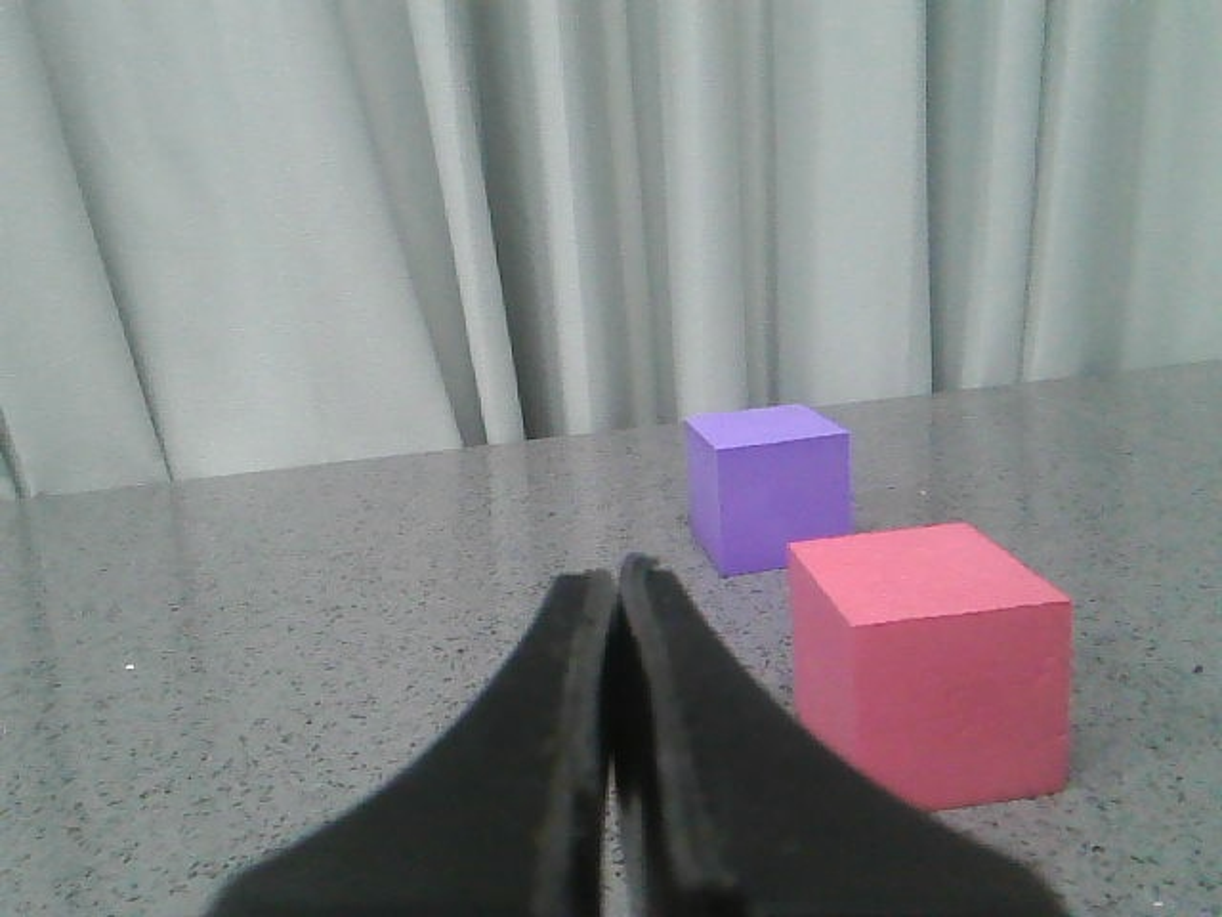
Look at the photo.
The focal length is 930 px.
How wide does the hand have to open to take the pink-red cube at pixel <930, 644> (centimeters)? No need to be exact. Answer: 8 cm wide.
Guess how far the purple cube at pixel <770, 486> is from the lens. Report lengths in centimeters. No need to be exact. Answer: 41 cm.
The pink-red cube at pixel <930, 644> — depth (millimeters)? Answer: 247 mm or so.
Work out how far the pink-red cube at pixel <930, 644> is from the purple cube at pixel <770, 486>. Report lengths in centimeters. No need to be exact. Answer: roughly 17 cm
